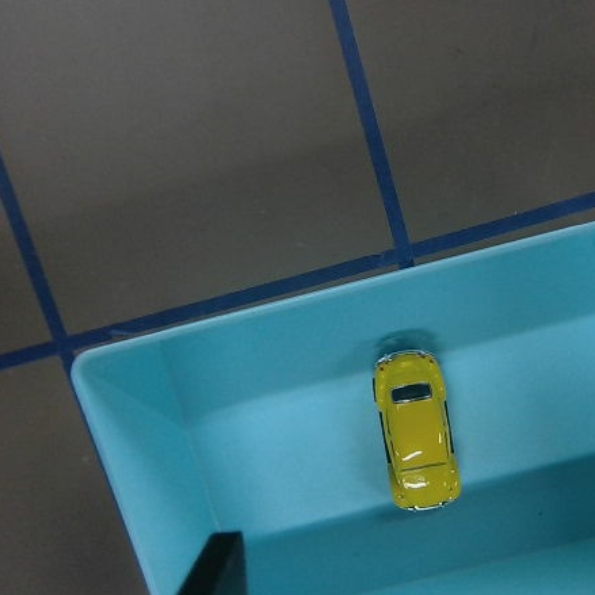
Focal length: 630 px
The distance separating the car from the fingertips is 24.2cm.
